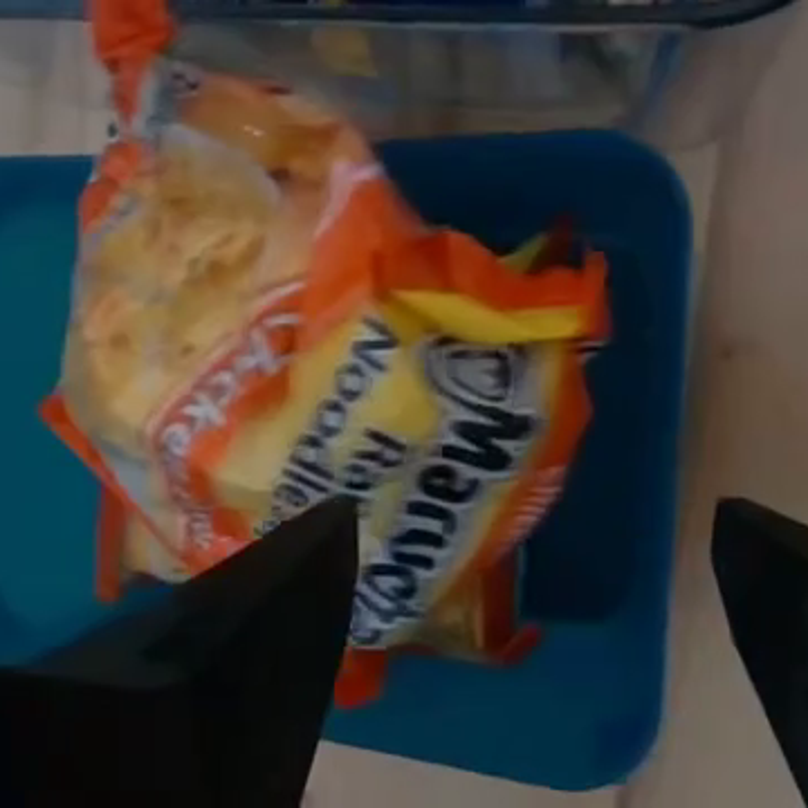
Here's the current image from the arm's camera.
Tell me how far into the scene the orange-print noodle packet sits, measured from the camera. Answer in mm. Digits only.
120

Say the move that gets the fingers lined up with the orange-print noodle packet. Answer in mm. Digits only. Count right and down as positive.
-39, -18

